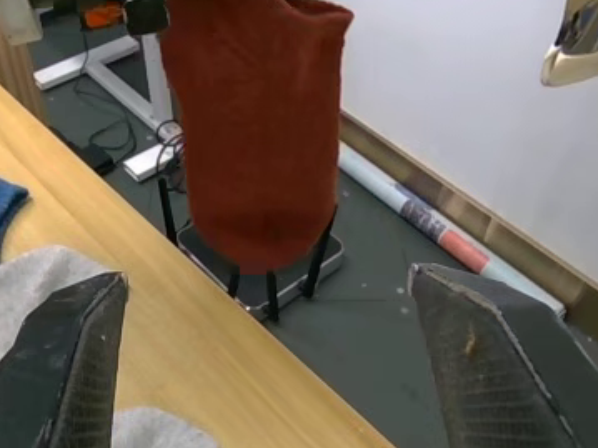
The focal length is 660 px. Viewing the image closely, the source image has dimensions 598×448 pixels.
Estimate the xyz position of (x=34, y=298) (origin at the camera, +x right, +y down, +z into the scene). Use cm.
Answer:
(-15.5, 4.4, 36.6)

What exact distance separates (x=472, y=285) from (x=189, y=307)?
0.306 meters

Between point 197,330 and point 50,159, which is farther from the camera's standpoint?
point 50,159

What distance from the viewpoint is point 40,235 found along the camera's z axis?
1.351 feet

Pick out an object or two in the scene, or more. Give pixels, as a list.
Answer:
- rust red sock (257, 104)

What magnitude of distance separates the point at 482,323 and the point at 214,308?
311 mm

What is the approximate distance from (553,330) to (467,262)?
1.181 meters

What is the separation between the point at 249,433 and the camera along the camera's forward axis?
1.082 ft

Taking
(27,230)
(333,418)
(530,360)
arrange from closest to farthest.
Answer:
(530,360) → (333,418) → (27,230)

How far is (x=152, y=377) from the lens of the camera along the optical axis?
347 millimetres

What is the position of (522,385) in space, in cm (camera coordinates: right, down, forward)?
(2.3, 1.7, 7.1)

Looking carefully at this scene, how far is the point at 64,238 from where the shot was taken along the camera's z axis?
1.346ft

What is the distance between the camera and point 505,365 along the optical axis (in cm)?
7.5

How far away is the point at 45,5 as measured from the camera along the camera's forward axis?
0.191 metres

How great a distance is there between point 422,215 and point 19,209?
0.949 meters

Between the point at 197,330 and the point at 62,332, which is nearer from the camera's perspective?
the point at 62,332

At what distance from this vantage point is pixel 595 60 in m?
0.220

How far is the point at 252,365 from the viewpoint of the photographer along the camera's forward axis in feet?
1.173
